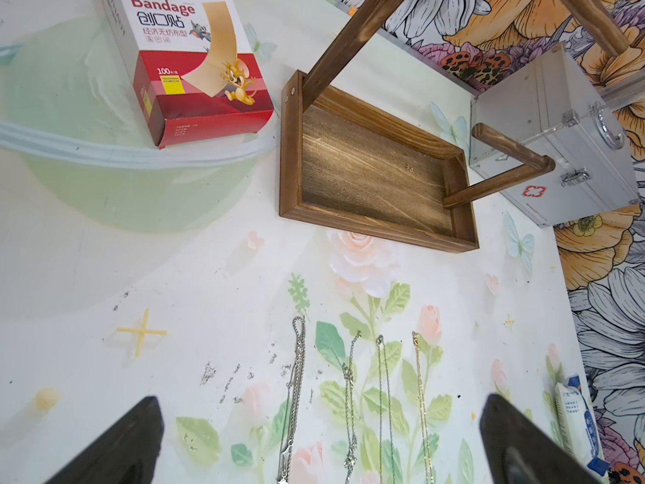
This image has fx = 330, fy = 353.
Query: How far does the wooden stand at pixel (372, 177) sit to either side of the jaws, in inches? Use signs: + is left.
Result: -2.4
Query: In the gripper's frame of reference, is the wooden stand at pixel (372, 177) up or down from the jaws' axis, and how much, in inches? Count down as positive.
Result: +1.8
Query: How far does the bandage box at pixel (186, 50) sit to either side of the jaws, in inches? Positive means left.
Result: +4.7
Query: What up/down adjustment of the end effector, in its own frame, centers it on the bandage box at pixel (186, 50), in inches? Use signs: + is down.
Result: -3.6
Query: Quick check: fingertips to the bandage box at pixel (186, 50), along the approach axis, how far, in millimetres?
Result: 251
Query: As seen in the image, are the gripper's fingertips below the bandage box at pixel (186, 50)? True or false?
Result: true
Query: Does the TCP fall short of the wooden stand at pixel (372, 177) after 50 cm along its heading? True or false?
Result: false
